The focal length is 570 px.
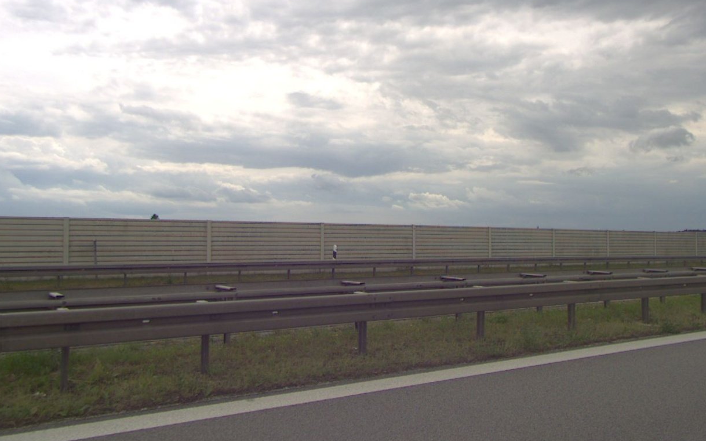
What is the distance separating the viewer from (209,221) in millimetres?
20889

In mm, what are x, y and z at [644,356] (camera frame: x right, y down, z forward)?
(3382, 1524, 7043)

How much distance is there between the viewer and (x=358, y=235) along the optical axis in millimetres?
24856

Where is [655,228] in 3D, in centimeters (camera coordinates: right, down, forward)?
(1929, 47, 3882)

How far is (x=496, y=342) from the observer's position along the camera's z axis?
732cm

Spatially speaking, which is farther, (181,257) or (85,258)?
(181,257)

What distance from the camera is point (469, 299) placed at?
7.37 m

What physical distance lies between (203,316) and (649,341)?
19.0ft

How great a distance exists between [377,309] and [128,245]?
14982 mm

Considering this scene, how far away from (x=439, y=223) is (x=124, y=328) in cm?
2370

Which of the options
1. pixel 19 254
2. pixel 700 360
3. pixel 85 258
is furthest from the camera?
pixel 85 258

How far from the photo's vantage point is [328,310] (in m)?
6.16

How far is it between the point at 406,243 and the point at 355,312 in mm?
20272

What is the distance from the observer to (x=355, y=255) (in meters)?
22.6

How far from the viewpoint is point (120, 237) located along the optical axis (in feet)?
62.4

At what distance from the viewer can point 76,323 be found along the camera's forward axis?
468 centimetres

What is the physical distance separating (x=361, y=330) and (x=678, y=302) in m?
7.30

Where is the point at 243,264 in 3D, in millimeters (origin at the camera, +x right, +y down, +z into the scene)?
(-3861, 1497, 19820)

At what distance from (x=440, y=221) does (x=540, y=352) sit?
2094cm

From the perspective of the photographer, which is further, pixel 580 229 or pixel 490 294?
pixel 580 229

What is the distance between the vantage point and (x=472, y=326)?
831 centimetres

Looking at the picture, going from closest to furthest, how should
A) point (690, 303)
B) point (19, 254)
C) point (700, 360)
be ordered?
point (700, 360), point (690, 303), point (19, 254)

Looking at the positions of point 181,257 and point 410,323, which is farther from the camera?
point 181,257
